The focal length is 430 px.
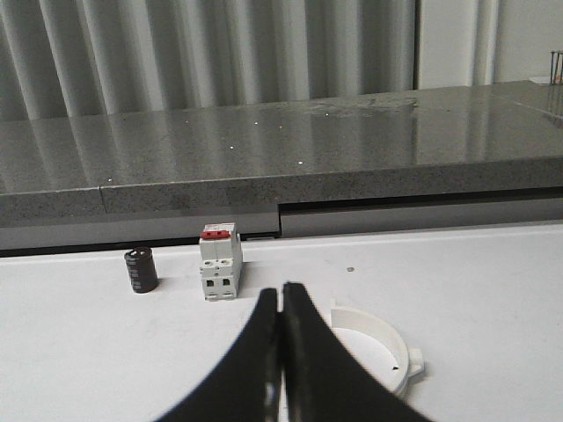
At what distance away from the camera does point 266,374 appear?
74mm

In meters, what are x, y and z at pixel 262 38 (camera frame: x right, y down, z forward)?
(-0.040, -0.403, 1.079)

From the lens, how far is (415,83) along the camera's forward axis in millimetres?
1135

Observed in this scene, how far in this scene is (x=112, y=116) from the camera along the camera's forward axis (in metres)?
1.12

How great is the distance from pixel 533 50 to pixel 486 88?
6.98 inches

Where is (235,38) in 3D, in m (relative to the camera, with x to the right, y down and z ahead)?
(-0.108, -0.405, 1.084)

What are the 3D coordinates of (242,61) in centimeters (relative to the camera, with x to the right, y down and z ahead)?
(-9.1, -35.1, 109.3)

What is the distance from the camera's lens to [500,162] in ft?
1.77

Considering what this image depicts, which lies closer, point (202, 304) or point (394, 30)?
point (202, 304)

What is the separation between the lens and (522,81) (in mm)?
1110

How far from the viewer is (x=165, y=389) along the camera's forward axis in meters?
0.37

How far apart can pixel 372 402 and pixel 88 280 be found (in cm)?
55.0

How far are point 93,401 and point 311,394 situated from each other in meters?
0.36

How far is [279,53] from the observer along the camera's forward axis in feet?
3.61

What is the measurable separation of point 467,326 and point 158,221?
39.8 centimetres

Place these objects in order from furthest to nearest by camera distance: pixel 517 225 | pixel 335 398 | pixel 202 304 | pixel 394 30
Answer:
1. pixel 394 30
2. pixel 517 225
3. pixel 202 304
4. pixel 335 398

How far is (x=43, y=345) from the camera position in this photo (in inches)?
17.15

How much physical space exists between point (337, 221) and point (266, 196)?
0.352 feet

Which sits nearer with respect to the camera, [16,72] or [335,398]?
[335,398]

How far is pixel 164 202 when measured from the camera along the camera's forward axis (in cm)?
57.4

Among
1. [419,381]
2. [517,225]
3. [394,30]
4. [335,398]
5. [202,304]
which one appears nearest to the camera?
[335,398]

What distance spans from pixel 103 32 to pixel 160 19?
0.482 feet

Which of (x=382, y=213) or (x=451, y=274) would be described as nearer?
(x=451, y=274)
